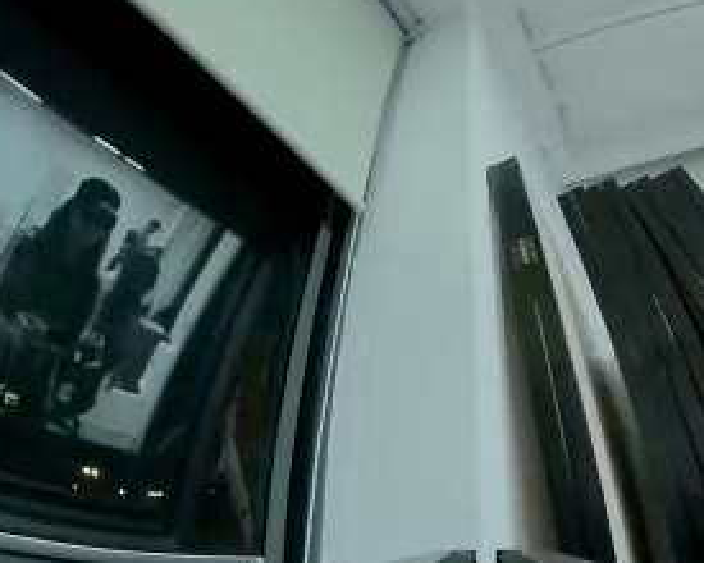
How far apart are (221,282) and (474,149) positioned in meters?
0.496

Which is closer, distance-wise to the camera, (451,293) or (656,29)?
(451,293)

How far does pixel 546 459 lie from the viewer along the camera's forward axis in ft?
1.251

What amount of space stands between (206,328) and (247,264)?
0.126m

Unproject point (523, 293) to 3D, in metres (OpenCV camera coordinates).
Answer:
(0.245, 0.011, 0.525)

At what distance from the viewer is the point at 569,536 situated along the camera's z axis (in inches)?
12.45

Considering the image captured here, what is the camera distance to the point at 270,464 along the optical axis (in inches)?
20.17

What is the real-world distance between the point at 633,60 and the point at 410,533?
193.7cm

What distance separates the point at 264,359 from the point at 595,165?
1.826 meters

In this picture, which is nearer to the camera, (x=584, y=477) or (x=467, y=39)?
(x=584, y=477)

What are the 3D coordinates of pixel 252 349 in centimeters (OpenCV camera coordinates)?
(-14.6, 9.4, 57.4)

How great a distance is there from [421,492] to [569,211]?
1.980ft

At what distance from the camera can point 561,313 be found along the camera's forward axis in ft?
1.553

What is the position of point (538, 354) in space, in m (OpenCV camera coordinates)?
(0.242, 0.092, 0.459)

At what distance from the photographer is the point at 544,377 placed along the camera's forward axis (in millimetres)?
438

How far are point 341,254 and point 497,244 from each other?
28.3 centimetres

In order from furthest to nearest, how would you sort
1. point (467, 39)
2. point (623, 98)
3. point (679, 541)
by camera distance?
point (623, 98)
point (467, 39)
point (679, 541)

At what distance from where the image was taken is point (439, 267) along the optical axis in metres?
0.583

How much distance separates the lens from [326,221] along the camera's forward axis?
0.760m

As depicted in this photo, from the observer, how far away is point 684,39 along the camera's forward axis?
3.785 ft

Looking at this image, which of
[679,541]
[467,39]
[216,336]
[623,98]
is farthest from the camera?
[623,98]

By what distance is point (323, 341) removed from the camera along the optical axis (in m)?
0.635

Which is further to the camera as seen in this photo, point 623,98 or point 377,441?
point 623,98
